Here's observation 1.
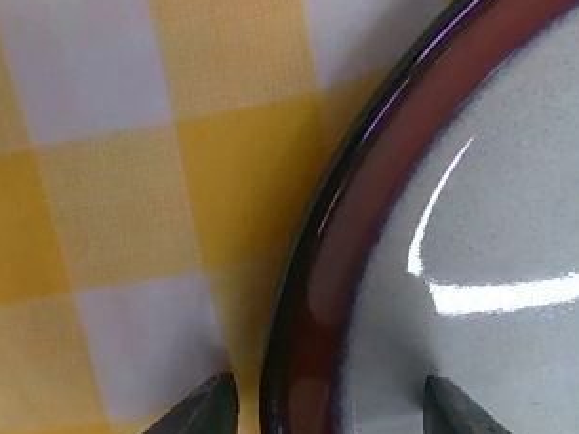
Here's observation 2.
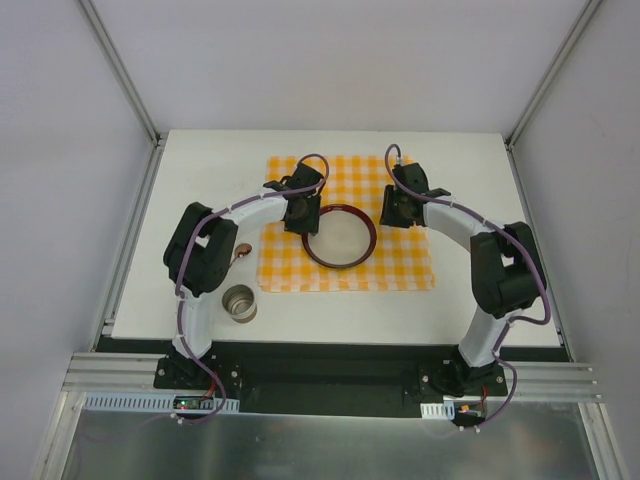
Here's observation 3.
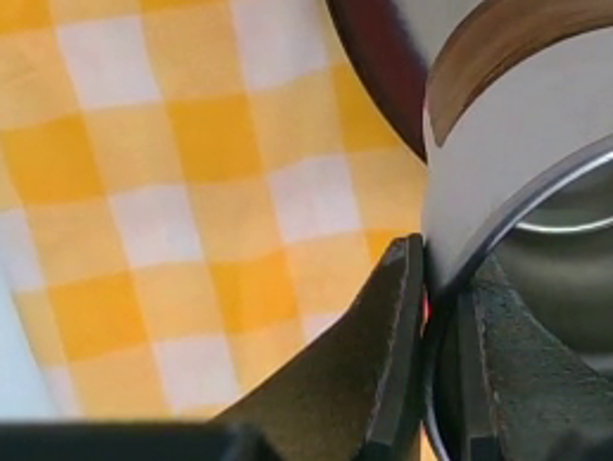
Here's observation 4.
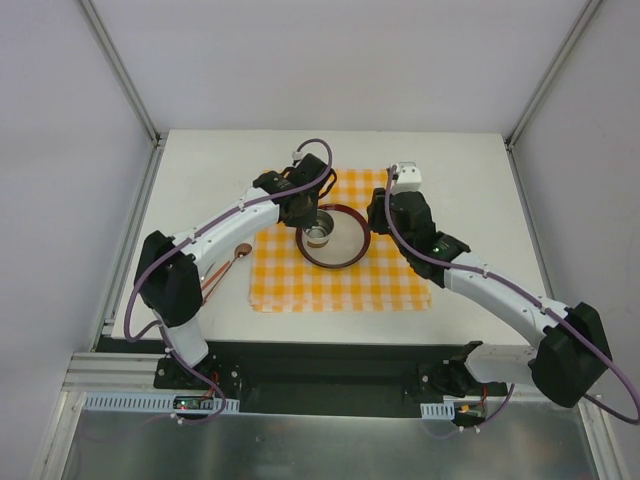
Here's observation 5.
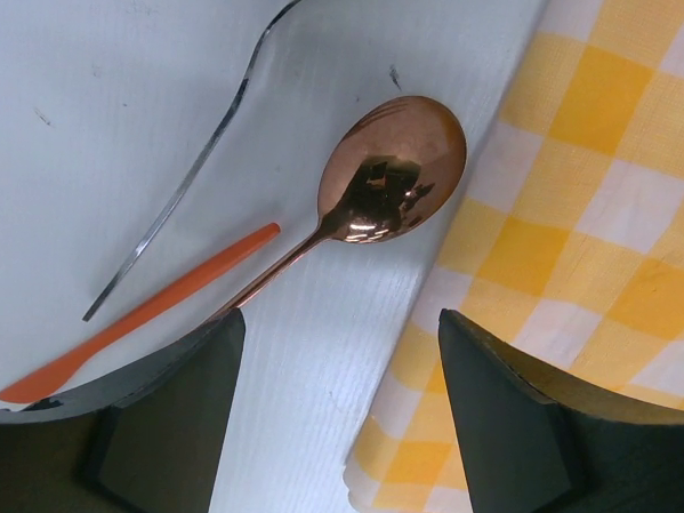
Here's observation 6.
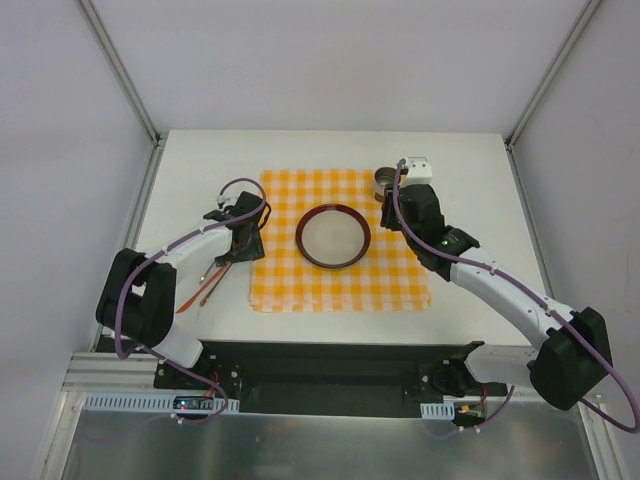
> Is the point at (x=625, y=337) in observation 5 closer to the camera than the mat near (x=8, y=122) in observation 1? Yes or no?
No.
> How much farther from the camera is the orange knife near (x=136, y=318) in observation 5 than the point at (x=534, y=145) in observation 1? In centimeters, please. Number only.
6.7
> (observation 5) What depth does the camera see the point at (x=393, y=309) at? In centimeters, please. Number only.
17.6
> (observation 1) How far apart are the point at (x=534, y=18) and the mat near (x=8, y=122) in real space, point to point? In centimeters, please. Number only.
8.8
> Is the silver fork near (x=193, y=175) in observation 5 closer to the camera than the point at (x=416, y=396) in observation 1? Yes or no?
No.
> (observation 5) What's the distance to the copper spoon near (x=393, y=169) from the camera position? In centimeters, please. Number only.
15.2
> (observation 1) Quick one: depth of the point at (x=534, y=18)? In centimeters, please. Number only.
12.0
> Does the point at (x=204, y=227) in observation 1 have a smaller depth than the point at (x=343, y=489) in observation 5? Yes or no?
Yes.
